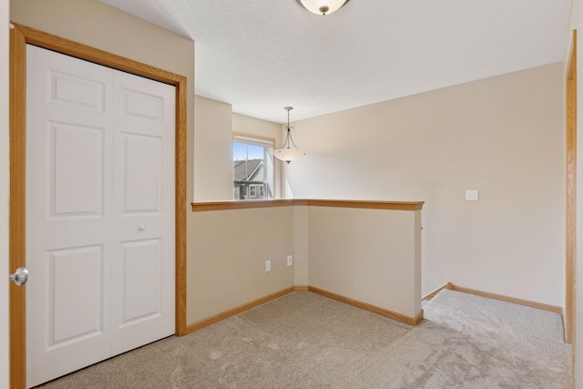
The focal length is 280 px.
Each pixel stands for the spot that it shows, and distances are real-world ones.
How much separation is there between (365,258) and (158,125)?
217 cm

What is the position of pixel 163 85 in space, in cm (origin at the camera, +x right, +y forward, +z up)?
(-100, 222, 85)

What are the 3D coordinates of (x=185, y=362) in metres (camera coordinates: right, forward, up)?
(-0.72, 1.92, -1.13)

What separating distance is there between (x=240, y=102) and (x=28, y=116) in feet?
9.22

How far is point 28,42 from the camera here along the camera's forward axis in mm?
1627

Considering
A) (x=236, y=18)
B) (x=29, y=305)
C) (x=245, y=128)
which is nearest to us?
(x=29, y=305)

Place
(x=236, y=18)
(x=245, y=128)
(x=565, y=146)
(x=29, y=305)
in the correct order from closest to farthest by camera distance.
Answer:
1. (x=29, y=305)
2. (x=236, y=18)
3. (x=565, y=146)
4. (x=245, y=128)

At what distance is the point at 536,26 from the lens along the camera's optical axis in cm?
215

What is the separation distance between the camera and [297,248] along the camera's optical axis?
3273mm

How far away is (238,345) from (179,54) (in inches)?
90.9

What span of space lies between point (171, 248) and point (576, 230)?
260 centimetres

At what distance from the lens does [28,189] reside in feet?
5.39

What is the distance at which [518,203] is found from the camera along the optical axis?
9.68 ft

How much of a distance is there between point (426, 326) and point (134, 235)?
246 centimetres

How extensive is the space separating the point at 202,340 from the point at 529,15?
3.37 metres

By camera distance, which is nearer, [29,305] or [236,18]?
[29,305]

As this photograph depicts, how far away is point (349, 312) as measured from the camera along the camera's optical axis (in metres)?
2.69

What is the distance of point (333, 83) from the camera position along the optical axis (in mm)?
3340

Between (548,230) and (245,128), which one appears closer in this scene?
(548,230)

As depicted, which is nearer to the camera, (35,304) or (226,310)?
(35,304)

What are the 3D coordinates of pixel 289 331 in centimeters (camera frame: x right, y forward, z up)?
(-2, 233, -112)

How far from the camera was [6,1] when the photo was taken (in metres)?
0.78

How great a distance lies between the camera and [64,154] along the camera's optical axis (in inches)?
69.6
